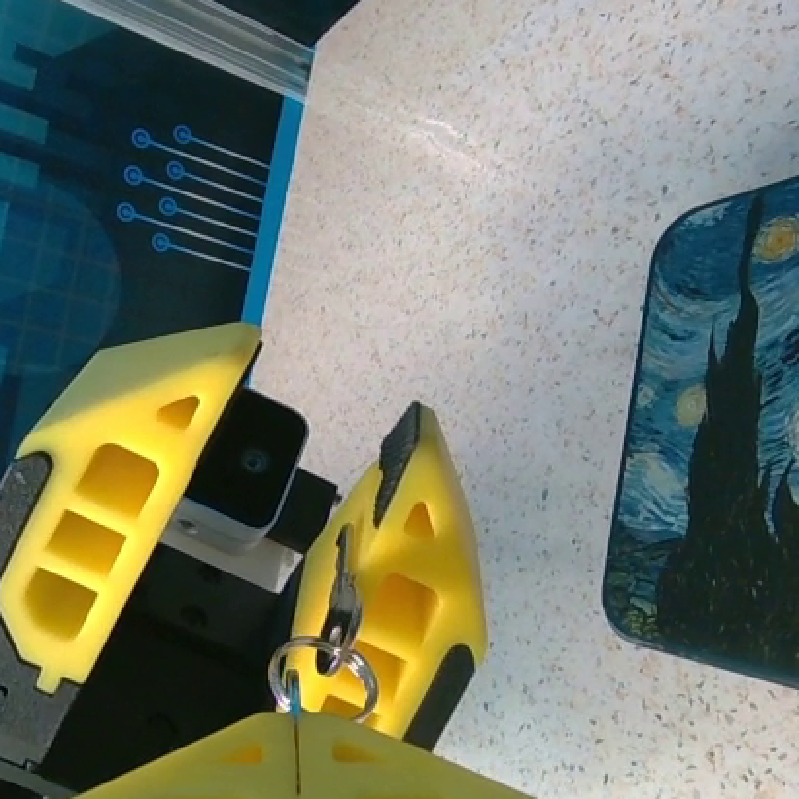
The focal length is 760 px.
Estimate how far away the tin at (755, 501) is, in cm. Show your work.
Real span ≈ 12.8 cm
Endpoints: (755, 191), (755, 675)
Apparent span = 675 - 191 = 484 px
Depth = focal length × real span / apparent span = 760 × 12.8 / 484 = 20.1 cm
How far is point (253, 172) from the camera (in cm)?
78.7
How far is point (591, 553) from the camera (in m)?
0.326
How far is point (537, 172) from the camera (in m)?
0.402
